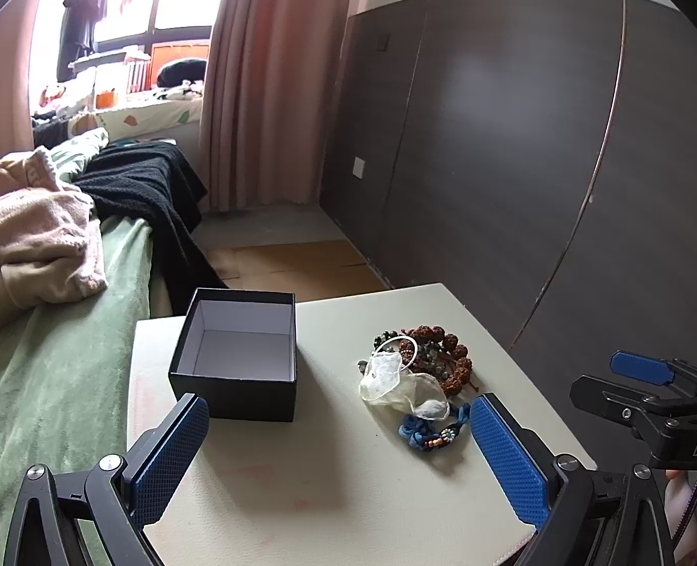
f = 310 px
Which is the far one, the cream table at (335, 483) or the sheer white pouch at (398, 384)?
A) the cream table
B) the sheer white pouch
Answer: B
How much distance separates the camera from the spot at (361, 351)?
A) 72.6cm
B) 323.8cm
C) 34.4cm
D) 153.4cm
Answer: C
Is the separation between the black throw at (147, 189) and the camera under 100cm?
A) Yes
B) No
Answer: A
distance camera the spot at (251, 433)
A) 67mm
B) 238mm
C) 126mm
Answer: B
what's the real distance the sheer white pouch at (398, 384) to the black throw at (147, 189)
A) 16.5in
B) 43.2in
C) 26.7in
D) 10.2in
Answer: C
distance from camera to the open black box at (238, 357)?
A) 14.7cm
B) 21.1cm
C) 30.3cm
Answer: C
